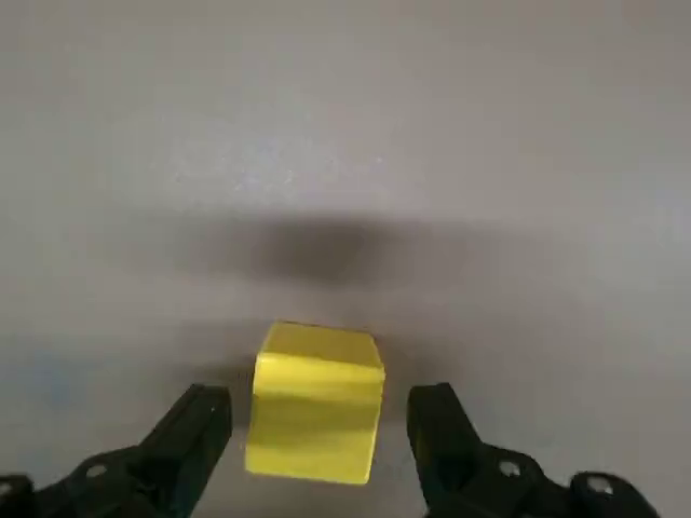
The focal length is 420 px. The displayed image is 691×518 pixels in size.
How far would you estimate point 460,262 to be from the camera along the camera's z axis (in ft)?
0.670

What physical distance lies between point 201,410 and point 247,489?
0.118 meters

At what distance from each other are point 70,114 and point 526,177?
0.697ft

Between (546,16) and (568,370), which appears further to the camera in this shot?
(568,370)

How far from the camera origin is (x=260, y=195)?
0.195 m

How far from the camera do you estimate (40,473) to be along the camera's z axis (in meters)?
0.203

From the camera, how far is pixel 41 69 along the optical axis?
0.599 feet

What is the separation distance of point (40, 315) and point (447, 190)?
201 millimetres

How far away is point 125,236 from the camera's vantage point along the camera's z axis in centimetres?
19.3

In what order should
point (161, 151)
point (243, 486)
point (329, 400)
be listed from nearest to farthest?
point (329, 400) → point (161, 151) → point (243, 486)

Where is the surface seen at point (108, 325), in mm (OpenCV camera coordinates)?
(-114, 29, 197)

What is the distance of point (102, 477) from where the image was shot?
89 millimetres

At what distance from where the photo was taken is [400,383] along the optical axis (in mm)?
209

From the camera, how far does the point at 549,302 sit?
0.209 m

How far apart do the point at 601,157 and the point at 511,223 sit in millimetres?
55

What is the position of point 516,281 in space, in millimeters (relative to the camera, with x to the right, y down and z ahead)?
(83, 9, 207)

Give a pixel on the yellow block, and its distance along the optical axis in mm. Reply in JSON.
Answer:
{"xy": [317, 379], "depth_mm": 157}

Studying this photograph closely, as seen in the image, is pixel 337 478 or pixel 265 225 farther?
pixel 265 225
